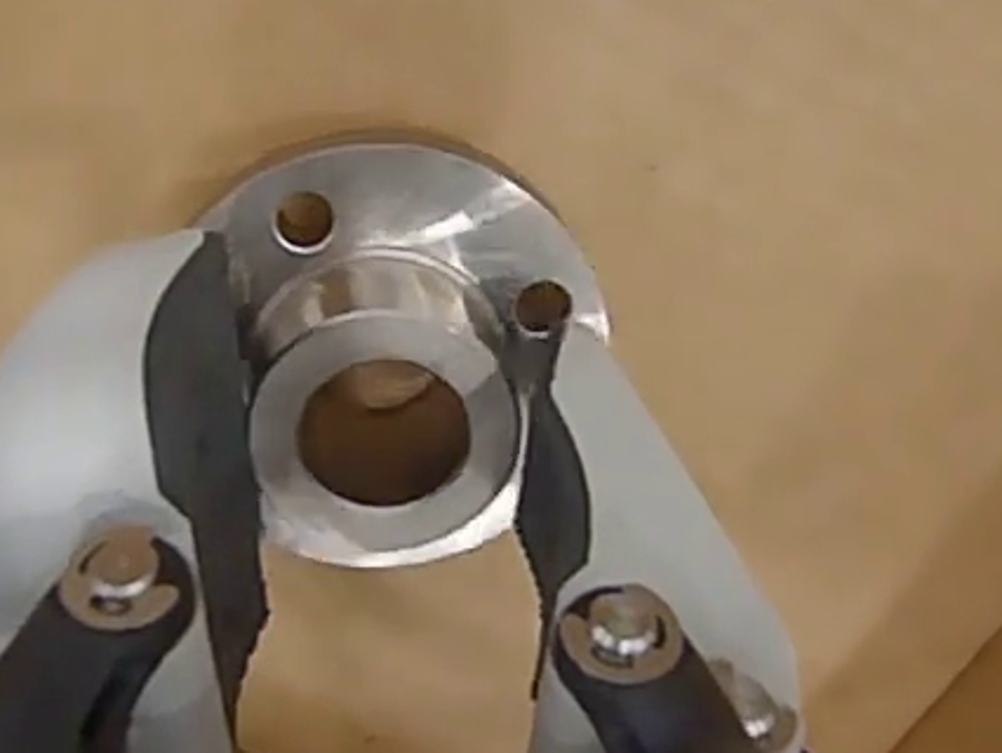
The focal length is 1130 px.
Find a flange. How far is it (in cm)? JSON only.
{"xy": [379, 267], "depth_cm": 12.6}
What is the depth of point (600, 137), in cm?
13.2
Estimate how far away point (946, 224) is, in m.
0.135
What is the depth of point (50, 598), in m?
0.083
